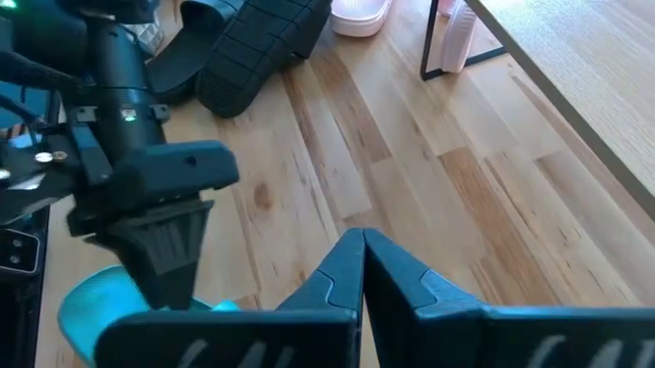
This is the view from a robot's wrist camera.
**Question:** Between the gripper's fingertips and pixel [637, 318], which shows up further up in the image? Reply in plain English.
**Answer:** In the image, the gripper's fingertips appear further up.

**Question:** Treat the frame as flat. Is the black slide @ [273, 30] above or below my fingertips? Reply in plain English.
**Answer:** In the frame, the black slide @ [273, 30] is above the fingertips.

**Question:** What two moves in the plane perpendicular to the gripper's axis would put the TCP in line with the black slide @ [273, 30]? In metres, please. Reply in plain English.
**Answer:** The sideways and vertical offset from the gripper's axis to the black slide @ [273, 30] is 0.087 metres left and 0.093 metres up.

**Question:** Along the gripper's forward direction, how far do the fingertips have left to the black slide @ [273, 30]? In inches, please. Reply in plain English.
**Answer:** In the gripper's forward direction, the gap from the tips to the black slide @ [273, 30] measures 14.3 inches.

